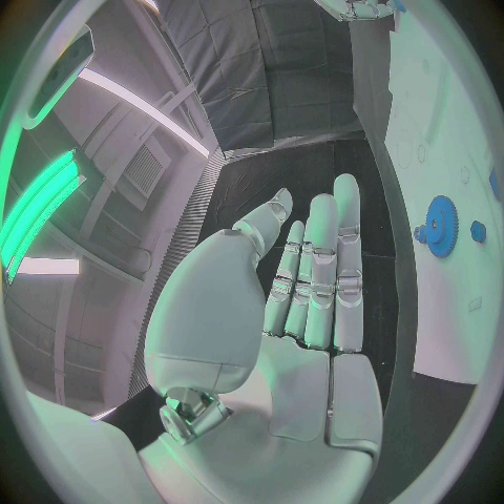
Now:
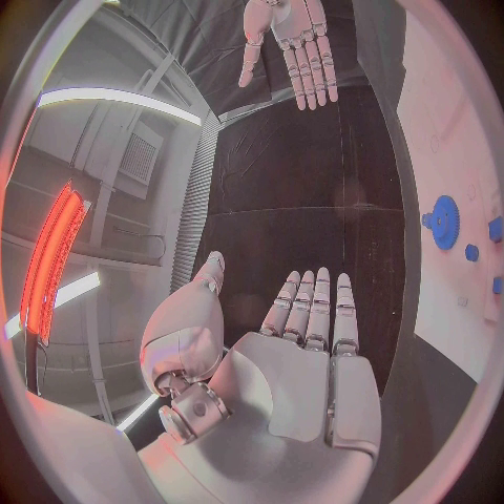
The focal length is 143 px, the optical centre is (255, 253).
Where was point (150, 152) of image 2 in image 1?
[156, 169]
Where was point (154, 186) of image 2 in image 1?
[154, 202]
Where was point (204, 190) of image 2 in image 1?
[199, 217]
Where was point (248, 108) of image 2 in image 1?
[252, 150]
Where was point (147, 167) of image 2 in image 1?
[151, 181]
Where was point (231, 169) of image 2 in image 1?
[227, 202]
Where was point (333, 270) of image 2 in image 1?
hidden
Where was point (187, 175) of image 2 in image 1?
[186, 201]
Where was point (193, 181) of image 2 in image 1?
[190, 207]
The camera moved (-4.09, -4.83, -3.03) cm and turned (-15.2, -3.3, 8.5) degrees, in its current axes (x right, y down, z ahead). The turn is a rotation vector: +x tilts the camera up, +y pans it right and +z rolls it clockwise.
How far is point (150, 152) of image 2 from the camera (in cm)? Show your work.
Same point in image 1: (156, 169)
Lens distortion: too large to triangulate
Depth by eye ≈ 123.1 cm
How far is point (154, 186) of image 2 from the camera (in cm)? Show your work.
Same point in image 1: (154, 202)
Lens distortion: too large to triangulate
Depth by eye ≈ 133.6 cm
